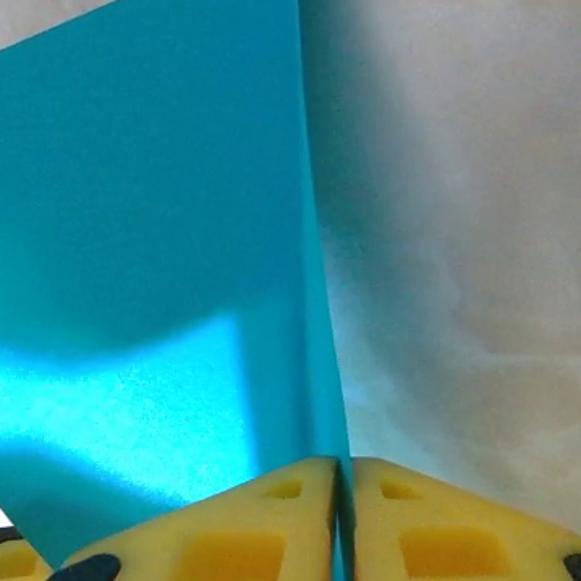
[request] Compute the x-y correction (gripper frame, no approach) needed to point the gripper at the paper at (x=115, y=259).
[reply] Left 4.1 cm, up 2.0 cm.
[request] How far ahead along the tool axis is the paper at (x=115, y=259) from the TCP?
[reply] Approx. 3.4 cm.
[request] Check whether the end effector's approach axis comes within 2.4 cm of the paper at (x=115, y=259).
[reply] No.
